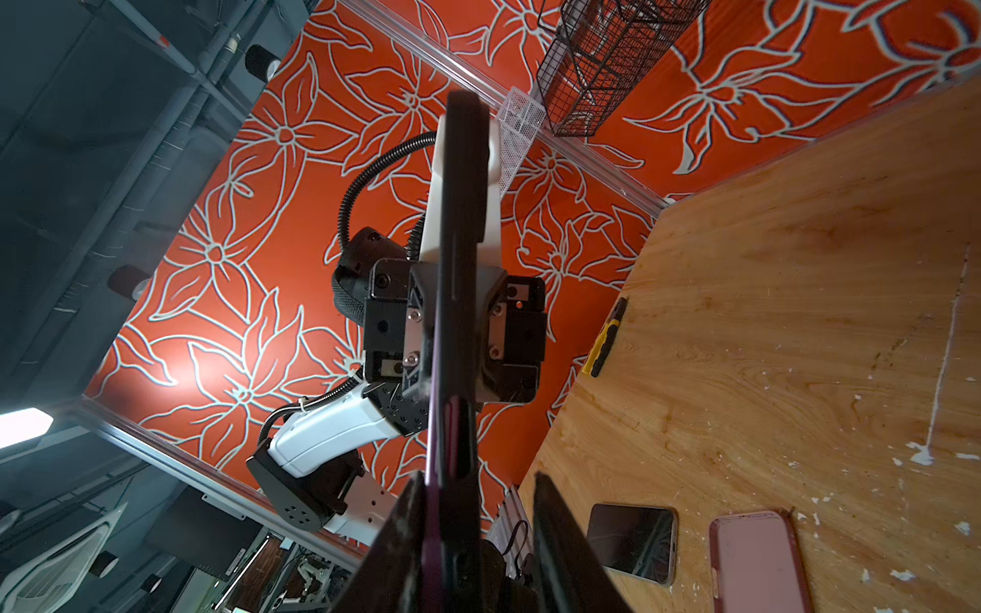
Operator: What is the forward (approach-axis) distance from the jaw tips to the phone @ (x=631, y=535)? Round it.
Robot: Close to 19 centimetres.
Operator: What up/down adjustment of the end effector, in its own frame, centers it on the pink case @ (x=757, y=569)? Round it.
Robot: Move 24 centimetres down.
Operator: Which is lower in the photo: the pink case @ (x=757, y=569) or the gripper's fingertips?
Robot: In the photo, the pink case @ (x=757, y=569) appears lower than the gripper's fingertips.
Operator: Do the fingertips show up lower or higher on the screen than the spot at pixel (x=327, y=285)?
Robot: The fingertips are lower in the frame.
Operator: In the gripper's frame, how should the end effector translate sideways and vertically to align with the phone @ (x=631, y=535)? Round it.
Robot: Shift 19 centimetres to the right and 35 centimetres down.
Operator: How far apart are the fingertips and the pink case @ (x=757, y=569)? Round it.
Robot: Around 36 centimetres, I'd say.
